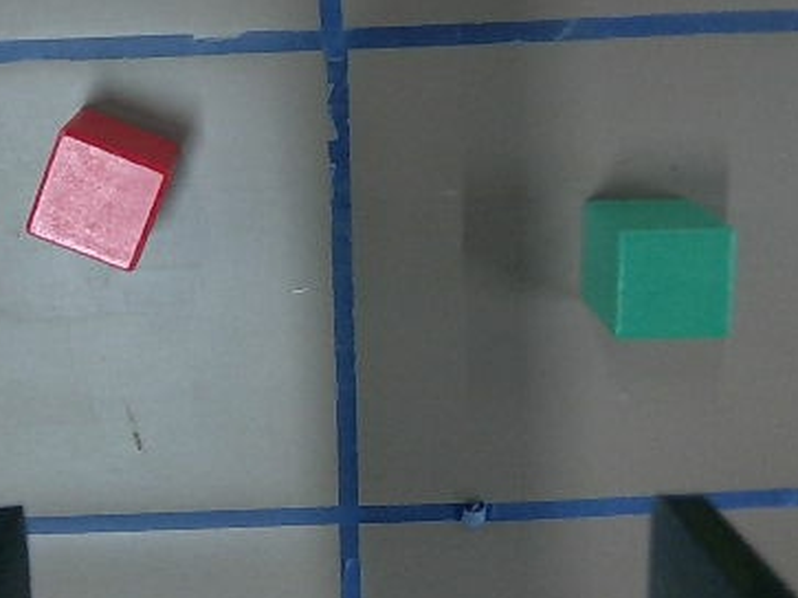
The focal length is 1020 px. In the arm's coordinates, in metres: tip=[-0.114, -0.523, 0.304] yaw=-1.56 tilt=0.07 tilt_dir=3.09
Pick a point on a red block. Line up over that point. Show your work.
Red block: at (106, 176)
Where the gripper would land: (286, 160)
Error right in the image ≈ -0.075 m
Error up in the image ≈ 0.004 m
Image right, in the arm's axes = (cos(yaw), sin(yaw)) = (cos(-1.56), sin(-1.56)) = (0.011, -1.000)
Image up, in the arm's axes = (-sin(yaw), cos(yaw)) = (1.000, 0.011)
Move = error right · image right + error up · image up = -0.075 · (0.011, -1.000) + 0.004 · (1.000, 0.011) = (0.003, 0.075) m
New position = tip + move = (-0.114, -0.523) + (0.003, 0.075) = (-0.111, -0.448) m
Distance to move = √(0.003² + 0.075²) = 0.075 m
Already lined up (within 0.02 m)? 0.075 ≥ 0.02, so no
